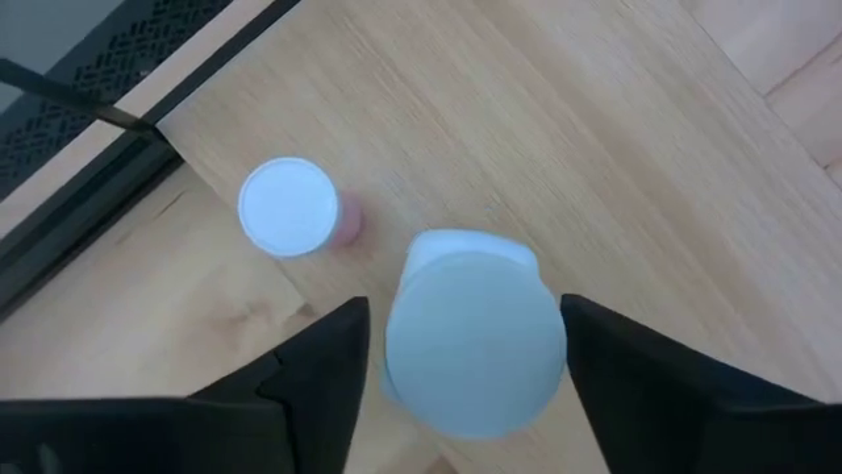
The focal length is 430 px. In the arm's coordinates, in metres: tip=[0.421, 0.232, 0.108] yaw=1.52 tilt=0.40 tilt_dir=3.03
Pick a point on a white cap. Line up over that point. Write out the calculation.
White cap: at (291, 206)
Going straight down, the gripper lands at: (464, 315)
Error right in the image ≈ -0.045 m
Error up in the image ≈ 0.029 m
Image right, in the arm's axes = (cos(yaw), sin(yaw)) = (cos(1.52), sin(1.52)) = (0.051, 0.999)
Image up, in the arm's axes = (-sin(yaw), cos(yaw)) = (-0.999, 0.051)
Move = error right · image right + error up · image up = -0.045 · (0.051, 0.999) + 0.029 · (-0.999, 0.051) = (-0.031, -0.043) m
Goal = tip + move = (0.421, 0.232) + (-0.031, -0.043) = (0.390, 0.189) m
Distance to move = √((-0.031)² + (-0.043)²) = 0.053 m
Lined up to begin with (within 0.02 m)? 0.053 ≥ 0.02, so no
